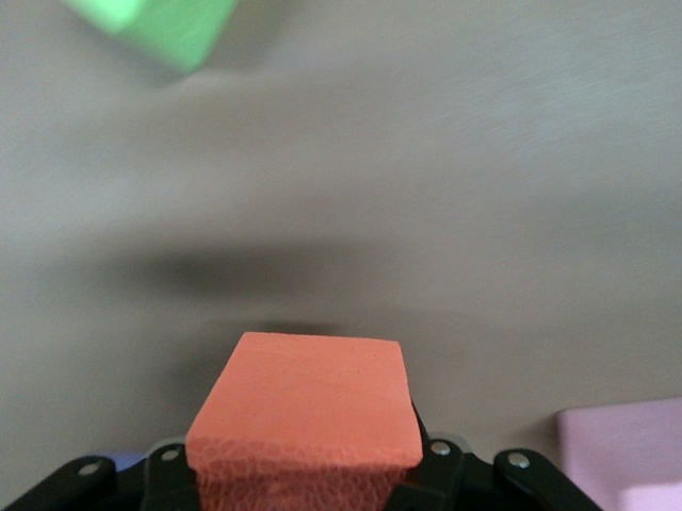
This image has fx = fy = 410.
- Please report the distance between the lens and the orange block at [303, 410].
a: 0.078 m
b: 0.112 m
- b
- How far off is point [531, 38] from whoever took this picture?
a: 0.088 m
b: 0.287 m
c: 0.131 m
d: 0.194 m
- d
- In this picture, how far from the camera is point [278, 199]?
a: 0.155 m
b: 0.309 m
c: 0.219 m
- c
